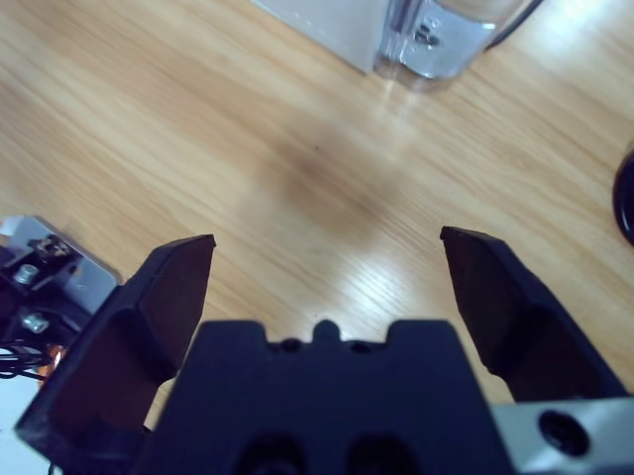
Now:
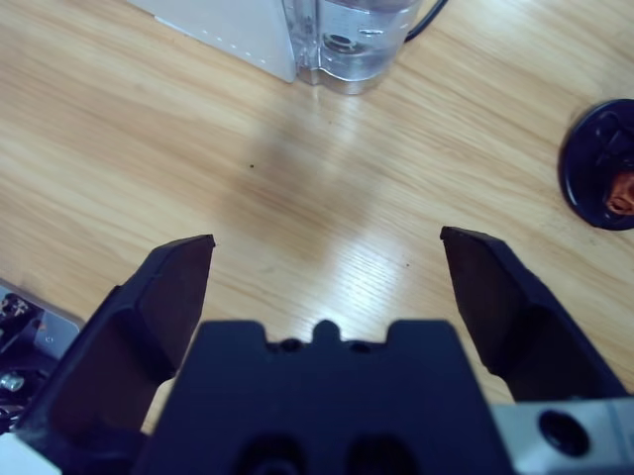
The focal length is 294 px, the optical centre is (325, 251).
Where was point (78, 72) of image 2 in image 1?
[165, 36]
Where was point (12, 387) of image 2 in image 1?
[35, 328]
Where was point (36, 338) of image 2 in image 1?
[68, 284]
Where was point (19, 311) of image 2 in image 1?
[59, 252]
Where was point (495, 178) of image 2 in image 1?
[552, 193]
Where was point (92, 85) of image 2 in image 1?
[176, 50]
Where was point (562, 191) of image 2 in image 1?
[615, 214]
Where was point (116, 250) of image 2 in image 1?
[168, 209]
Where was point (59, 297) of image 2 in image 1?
[101, 247]
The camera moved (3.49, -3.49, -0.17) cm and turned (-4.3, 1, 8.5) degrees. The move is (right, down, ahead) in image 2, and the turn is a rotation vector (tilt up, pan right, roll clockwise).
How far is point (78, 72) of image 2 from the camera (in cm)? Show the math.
Match in image 1: (165, 36)
Lens distortion: too large to triangulate
Depth ≈ 24.3 cm
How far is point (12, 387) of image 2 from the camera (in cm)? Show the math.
Match in image 1: (35, 328)
Lens distortion: too large to triangulate
Depth ≈ 23.4 cm
